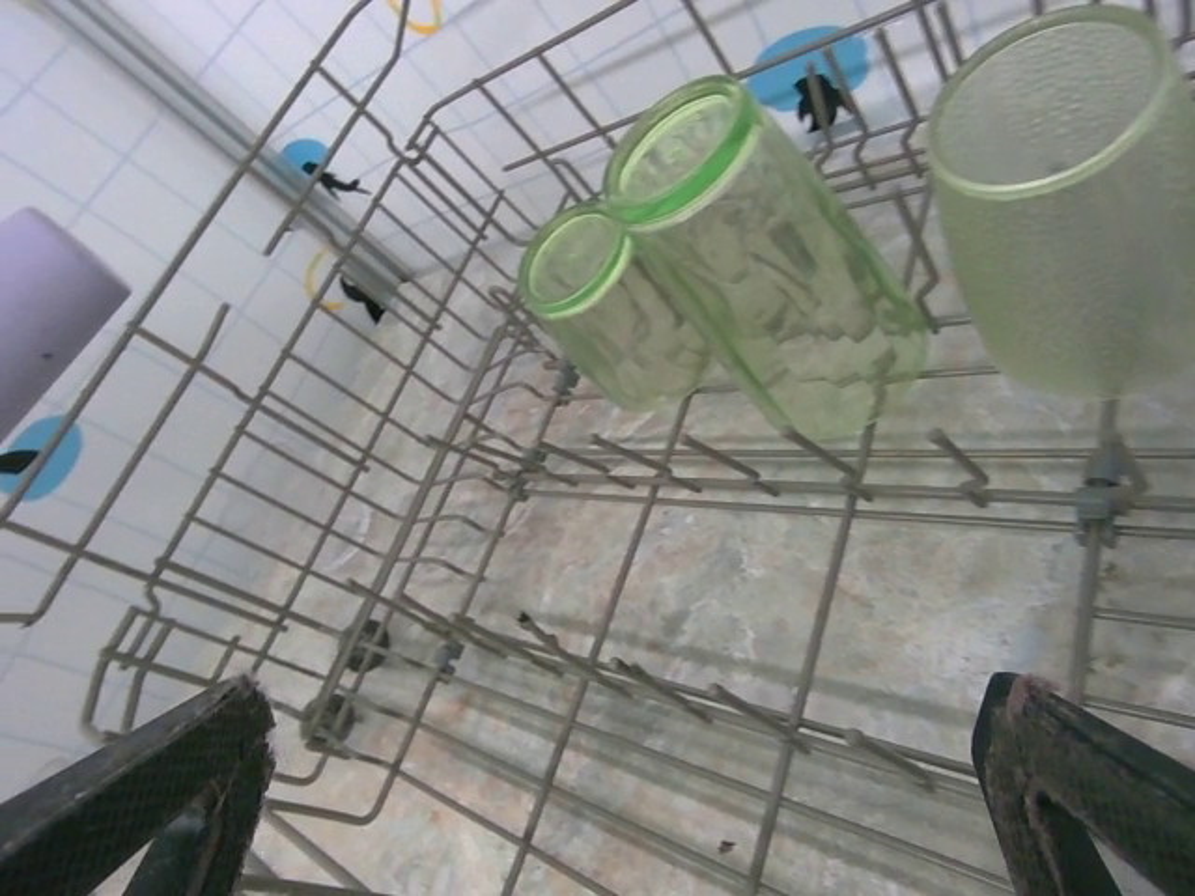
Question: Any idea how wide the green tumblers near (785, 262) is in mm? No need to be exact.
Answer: 70 millimeters

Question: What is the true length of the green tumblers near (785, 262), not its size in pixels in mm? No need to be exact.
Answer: 162 millimeters

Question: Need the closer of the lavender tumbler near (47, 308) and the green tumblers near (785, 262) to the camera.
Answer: The green tumblers

